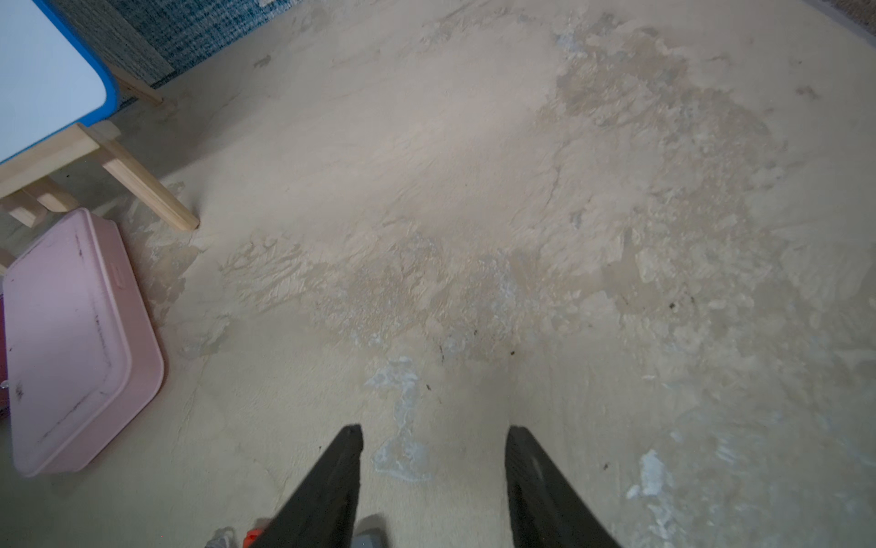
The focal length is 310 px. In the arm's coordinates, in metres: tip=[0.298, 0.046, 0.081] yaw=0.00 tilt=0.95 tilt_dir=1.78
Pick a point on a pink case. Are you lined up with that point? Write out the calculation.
Pink case: pixel (83, 355)
Spot straight below the gripper: (472, 442)
Offset right in the image ≈ -0.260 m
Offset up in the image ≈ 0.045 m
Image right, in the arm's axes = (cos(yaw), sin(yaw)) = (cos(0.00), sin(0.00)) = (1.000, 0.000)
Image up, in the arm's axes = (-sin(yaw), cos(yaw)) = (0.000, 1.000)
Move = offset right × image right + offset up × image up = -0.260 × (1.000, 0.000) + 0.045 × (0.000, 1.000) = (-0.260, 0.045) m
New position = tip + move = (0.298, 0.046) + (-0.260, 0.045) = (0.038, 0.091) m
Distance to move = √((-0.260)² + 0.045²) = 0.264 m
Lined up (within 0.02 m)? 0.264 ≥ 0.02, so no
